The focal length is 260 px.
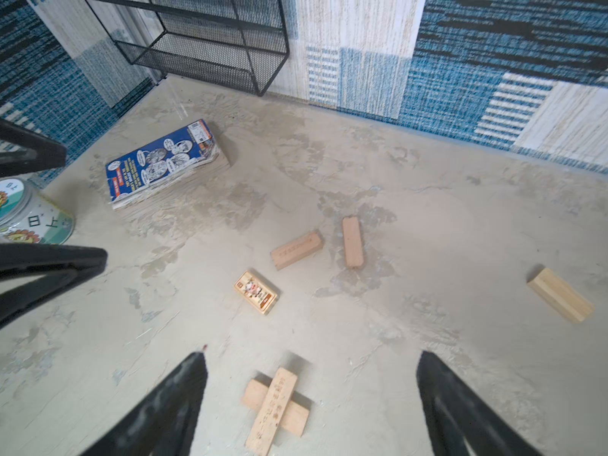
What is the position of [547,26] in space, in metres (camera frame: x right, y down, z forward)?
(0.321, -0.249, 0.323)

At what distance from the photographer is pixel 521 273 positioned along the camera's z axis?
34.0 cm

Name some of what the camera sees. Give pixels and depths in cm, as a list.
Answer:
- tower (274, 407): 27.5 cm

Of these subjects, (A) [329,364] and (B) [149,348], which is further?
(B) [149,348]

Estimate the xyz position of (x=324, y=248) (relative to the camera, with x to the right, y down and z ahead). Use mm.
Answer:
(31, 29, 387)

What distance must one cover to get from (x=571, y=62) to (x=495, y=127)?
12.0 cm

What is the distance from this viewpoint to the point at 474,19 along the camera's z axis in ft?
1.154

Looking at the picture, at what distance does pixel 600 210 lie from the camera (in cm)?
36.8

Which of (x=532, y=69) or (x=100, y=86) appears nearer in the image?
(x=532, y=69)

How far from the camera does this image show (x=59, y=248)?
11.3 centimetres

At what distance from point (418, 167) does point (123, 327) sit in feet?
1.667

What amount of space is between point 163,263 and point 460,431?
0.424m

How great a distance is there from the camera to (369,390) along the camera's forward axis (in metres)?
0.296

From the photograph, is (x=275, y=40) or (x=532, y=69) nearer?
(x=532, y=69)

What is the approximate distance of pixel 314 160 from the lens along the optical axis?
0.473 meters

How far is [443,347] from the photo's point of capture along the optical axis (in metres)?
0.309

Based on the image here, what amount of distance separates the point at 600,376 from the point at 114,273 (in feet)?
2.110

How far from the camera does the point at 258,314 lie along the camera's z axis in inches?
13.84
